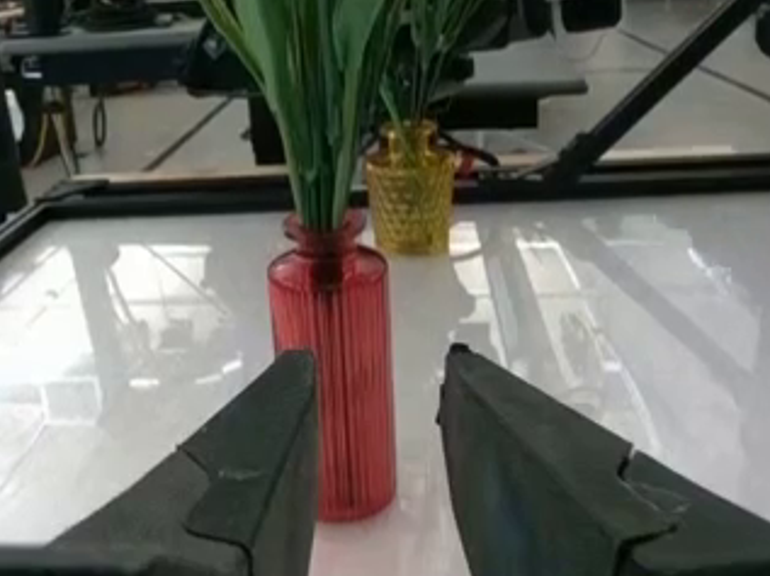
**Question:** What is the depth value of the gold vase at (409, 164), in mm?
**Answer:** 602 millimeters.

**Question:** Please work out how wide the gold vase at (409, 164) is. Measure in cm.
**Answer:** 6 centimeters.

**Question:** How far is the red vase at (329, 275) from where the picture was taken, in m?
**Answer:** 0.31 meters.

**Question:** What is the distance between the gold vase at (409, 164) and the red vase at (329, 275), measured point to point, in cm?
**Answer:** 31 centimeters.

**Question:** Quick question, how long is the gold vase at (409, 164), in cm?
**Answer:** 10 centimeters.

